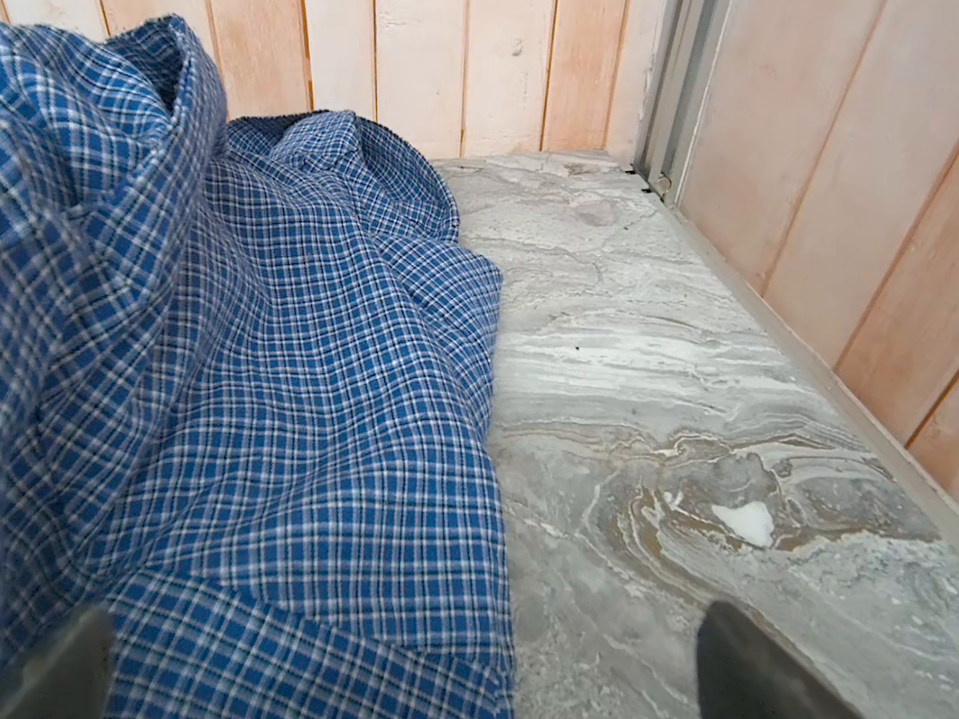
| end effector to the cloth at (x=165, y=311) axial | 9.3 cm. |
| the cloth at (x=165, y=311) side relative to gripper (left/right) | Left. |
